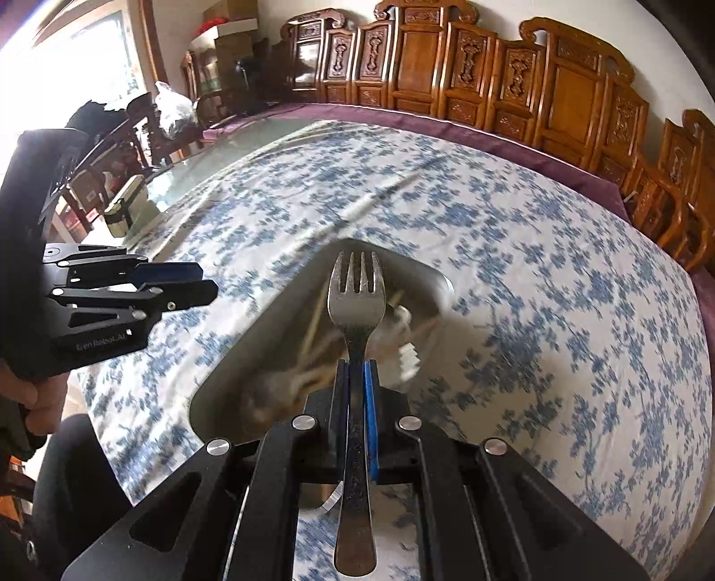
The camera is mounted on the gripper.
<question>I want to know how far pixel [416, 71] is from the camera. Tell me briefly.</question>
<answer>Maybe 911 millimetres.</answer>
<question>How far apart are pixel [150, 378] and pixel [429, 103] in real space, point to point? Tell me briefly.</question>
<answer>1353 millimetres</answer>
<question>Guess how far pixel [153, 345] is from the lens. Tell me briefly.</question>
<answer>Around 250 millimetres.</answer>
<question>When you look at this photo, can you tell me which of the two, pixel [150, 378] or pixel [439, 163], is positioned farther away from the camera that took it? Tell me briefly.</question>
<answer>Pixel [439, 163] is farther.</answer>
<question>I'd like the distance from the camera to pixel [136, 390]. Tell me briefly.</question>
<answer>I'd estimate 217 millimetres.</answer>
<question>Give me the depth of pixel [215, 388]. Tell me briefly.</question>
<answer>About 180 millimetres from the camera.</answer>
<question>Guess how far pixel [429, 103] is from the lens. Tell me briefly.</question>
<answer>Maybe 979 millimetres.</answer>
